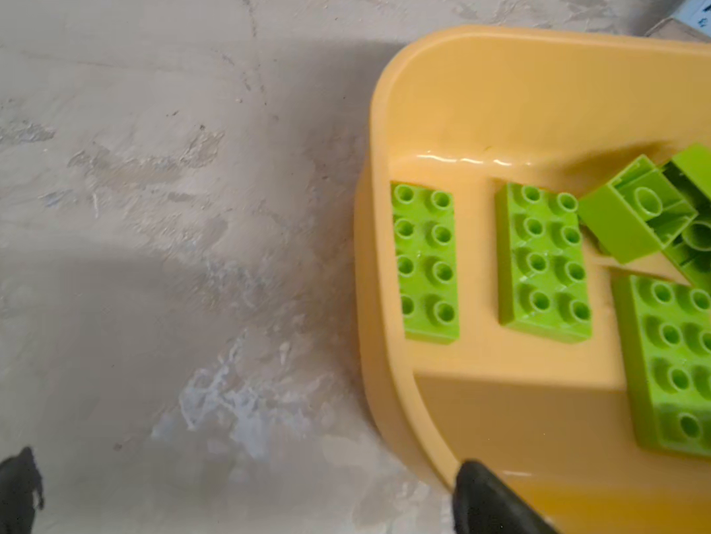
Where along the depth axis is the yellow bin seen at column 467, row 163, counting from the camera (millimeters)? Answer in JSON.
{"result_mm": 228}
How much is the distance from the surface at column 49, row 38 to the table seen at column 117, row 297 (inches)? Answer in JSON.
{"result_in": 5.9}
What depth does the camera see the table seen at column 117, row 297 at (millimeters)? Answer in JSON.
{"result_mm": 169}
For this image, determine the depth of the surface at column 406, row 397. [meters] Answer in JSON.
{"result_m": 0.122}
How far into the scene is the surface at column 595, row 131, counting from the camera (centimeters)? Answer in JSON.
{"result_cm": 23.2}
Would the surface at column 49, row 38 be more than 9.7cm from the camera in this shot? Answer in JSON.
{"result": true}
